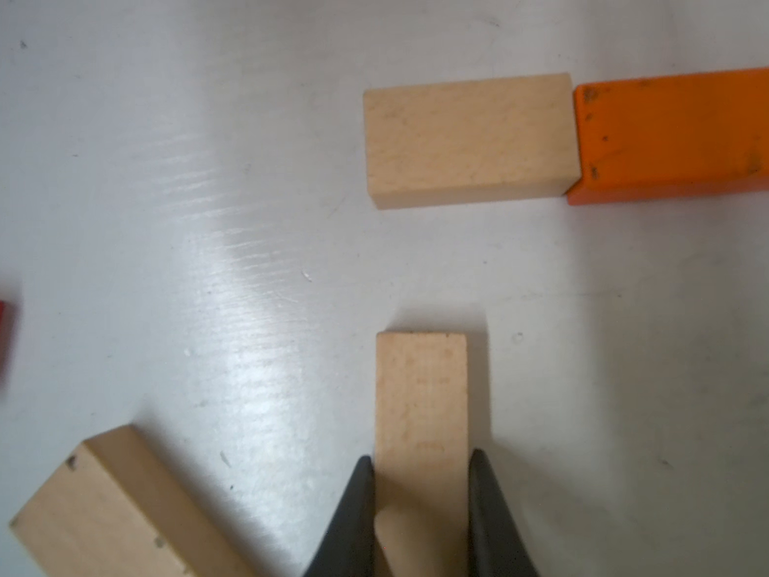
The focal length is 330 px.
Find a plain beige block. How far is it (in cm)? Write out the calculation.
Location: (463, 142)
Endpoints: (365, 150), (576, 133)
Size in the image = sqrt((576 - 365)^2 + (150 - 133)^2) = 212 px
True size: about 5.9 cm
Depth = focal length * true size / size in the image = 330 * 5.9 / 212 = 9.2 cm
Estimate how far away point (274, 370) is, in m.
0.10
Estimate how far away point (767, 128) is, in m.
0.09
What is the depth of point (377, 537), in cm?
8.3
